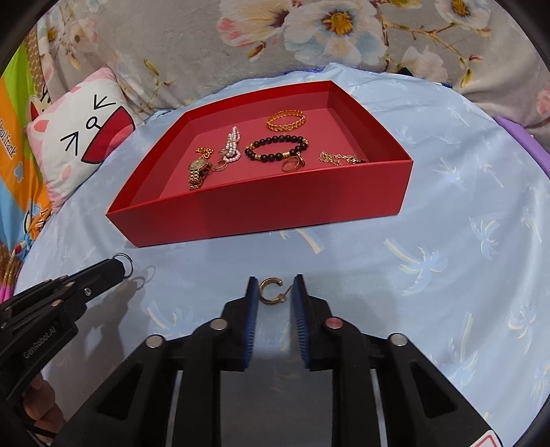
The camera depth at the point at [302, 85] is 263 mm.
The point at [244, 105] has a depth from the camera of 289 mm.
The camera's distance to the point at [372, 158] is greater than its distance to the point at [222, 366] by 115 mm.
From the camera, the point at [317, 131] is more distant than the point at [196, 279] by 101 mm.
Relative to the camera, the point at [111, 293] sits at a depth of 148 mm.
